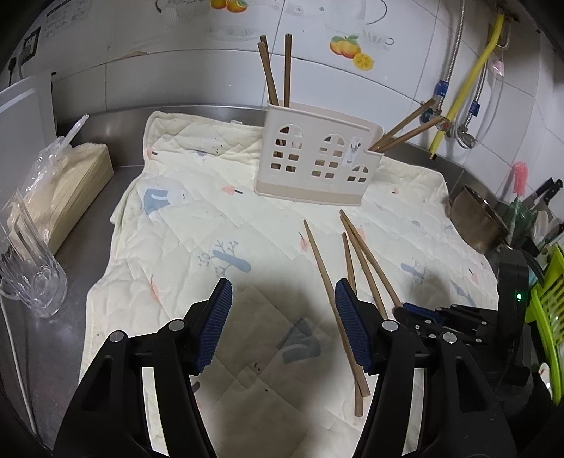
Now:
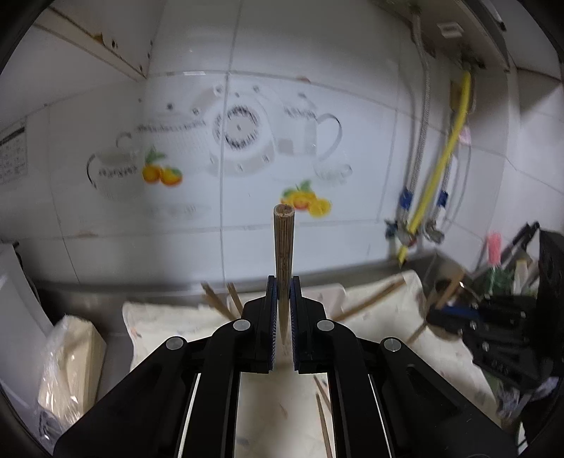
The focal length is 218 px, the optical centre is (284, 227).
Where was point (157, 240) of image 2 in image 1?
[206, 55]
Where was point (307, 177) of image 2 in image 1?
[355, 33]
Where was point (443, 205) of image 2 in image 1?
[475, 115]
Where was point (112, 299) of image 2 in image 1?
[138, 118]
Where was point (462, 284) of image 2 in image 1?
[486, 202]
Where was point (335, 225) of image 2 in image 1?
[375, 84]
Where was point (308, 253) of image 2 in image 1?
[347, 101]
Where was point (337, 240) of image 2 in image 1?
[376, 100]
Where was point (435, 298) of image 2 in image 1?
[463, 194]
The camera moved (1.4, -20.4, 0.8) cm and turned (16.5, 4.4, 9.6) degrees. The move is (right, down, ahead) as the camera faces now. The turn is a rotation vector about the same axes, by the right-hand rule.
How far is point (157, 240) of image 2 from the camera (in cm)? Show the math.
Same point in image 1: (206, 55)
Lens distortion: too large to triangulate
Depth ≈ 31.9 cm
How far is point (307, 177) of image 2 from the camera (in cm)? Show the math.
Same point in image 1: (355, 33)
Lens distortion: too large to triangulate
Depth ≈ 36.1 cm
